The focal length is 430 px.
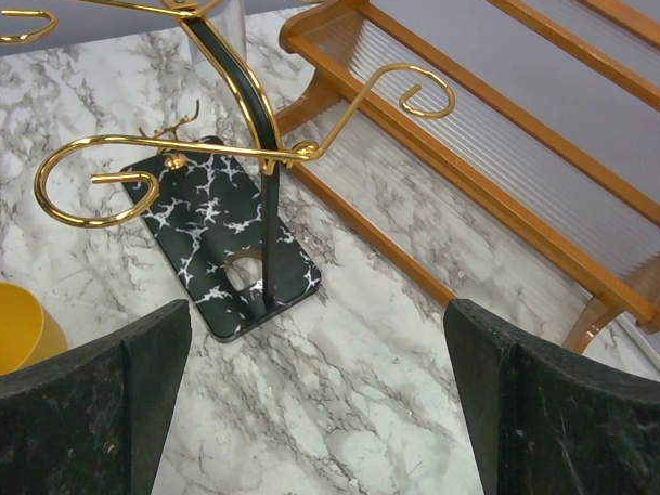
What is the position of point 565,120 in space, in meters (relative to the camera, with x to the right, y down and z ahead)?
(0.270, -0.145, 0.483)

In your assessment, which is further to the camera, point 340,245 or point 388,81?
point 340,245

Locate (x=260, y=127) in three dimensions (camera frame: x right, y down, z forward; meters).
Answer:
(-0.043, -0.075, 0.268)

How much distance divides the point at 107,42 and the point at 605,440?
0.81 m

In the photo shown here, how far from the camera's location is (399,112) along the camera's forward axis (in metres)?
0.46

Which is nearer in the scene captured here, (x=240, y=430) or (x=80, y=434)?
(x=80, y=434)

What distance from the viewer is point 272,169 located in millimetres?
276

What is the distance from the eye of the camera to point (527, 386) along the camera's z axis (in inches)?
3.44

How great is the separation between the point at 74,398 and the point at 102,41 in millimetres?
756

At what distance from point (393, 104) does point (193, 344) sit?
34.6cm

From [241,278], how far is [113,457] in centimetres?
41.1

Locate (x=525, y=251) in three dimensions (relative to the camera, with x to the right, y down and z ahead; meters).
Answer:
(0.272, 0.006, 0.588)

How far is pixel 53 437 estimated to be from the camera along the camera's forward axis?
75 mm

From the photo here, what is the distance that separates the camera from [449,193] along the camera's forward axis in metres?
0.62

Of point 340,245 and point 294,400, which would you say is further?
point 340,245

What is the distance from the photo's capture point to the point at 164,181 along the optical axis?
535 mm

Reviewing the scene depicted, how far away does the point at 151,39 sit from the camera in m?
0.69

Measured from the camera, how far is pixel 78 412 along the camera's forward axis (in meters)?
0.08

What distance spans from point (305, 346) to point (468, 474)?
21.6cm

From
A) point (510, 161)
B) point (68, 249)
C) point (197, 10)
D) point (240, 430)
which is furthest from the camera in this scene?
point (510, 161)

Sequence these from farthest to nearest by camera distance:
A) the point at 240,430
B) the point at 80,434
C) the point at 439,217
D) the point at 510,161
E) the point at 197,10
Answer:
the point at 439,217
the point at 510,161
the point at 240,430
the point at 197,10
the point at 80,434

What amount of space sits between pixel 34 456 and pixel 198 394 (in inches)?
15.32

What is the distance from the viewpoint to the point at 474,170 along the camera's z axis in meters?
0.43
